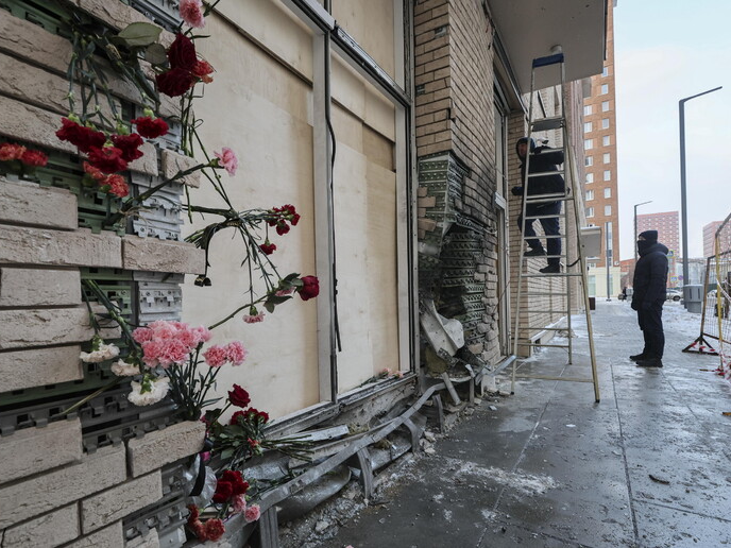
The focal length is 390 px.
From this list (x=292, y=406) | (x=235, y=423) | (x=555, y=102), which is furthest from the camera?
(x=555, y=102)

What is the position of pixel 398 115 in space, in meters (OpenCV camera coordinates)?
(0.31, -1.43, 3.53)

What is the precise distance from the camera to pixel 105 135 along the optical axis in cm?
108

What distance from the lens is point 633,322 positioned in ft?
38.8

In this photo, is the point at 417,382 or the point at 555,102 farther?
the point at 555,102

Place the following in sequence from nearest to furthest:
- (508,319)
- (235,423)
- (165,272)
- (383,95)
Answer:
(165,272) → (235,423) → (383,95) → (508,319)

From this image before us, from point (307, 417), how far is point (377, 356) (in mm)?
1037

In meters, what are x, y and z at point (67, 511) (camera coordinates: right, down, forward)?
(-0.78, 0.63, 1.07)

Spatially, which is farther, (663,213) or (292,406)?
(663,213)

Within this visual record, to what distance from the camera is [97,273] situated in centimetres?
120

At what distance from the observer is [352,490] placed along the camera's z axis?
229cm

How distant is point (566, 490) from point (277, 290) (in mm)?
2137

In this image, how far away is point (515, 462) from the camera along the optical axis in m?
2.68

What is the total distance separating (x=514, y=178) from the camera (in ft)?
21.6

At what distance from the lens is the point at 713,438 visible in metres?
3.00

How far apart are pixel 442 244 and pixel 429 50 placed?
1749 mm

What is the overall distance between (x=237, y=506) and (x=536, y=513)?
158 centimetres

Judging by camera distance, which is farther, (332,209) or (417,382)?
(417,382)

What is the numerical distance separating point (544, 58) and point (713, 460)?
4.27 m

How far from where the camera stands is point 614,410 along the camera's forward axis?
12.1 ft

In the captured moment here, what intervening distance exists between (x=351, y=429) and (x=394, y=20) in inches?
135

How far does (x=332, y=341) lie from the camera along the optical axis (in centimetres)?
241

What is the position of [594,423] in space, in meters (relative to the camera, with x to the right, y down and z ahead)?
(2.00, 1.30, 3.36)
